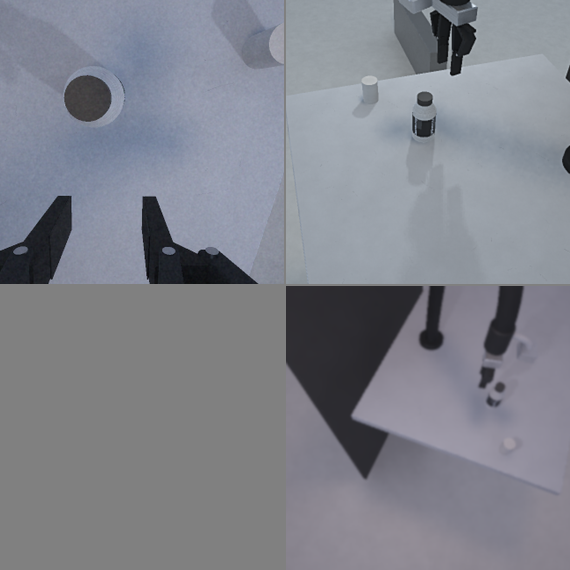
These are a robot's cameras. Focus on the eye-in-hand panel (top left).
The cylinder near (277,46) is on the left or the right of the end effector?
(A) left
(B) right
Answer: B
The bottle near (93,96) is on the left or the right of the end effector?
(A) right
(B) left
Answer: B
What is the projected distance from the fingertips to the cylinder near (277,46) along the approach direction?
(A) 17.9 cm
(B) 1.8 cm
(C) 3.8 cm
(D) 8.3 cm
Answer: D
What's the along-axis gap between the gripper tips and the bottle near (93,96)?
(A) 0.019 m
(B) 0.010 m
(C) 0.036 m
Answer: C
